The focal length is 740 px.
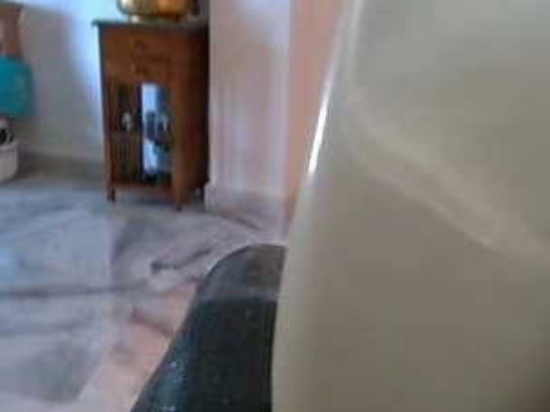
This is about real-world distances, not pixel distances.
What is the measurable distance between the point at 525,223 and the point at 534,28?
16 mm

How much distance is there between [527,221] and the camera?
0.06 metres

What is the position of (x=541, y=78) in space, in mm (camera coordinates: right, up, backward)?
(22, 10, -62)

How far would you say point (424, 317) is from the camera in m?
0.07

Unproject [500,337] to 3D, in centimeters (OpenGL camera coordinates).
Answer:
(2.0, -1.2, -6.6)

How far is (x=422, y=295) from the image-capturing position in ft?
0.22

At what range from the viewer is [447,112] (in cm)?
6.6

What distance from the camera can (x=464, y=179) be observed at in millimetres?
65

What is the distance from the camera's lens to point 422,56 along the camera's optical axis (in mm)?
67

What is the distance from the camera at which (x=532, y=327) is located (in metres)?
0.06

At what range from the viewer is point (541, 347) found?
0.212 ft

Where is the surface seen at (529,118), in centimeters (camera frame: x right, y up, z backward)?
(2.1, 0.7, -6.3)

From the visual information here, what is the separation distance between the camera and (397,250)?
69 millimetres
